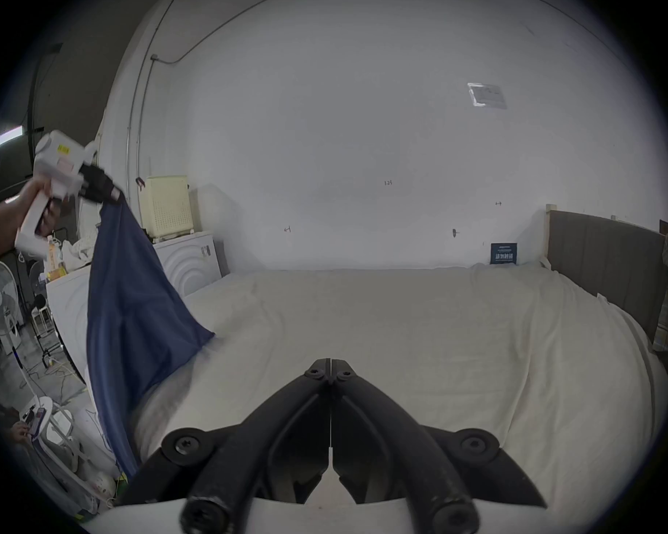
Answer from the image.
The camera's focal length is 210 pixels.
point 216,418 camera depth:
0.284 metres
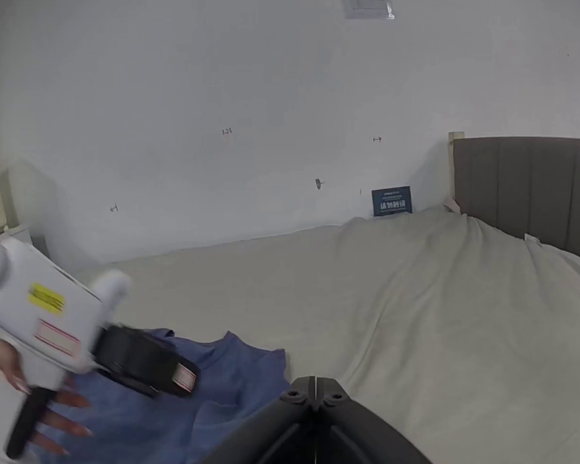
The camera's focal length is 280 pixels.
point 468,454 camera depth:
0.179 metres
